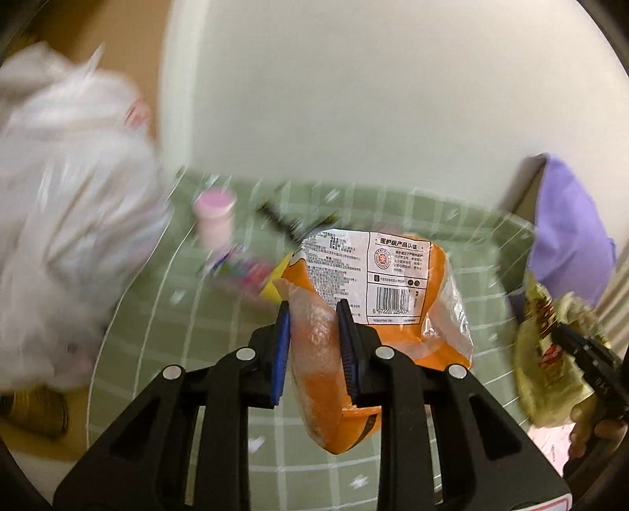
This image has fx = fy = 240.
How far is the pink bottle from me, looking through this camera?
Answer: 11.1 inches, roughly.
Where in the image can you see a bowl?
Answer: This image doesn't seem to have a bowl in it.
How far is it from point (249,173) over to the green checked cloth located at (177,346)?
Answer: About 10.2 inches.
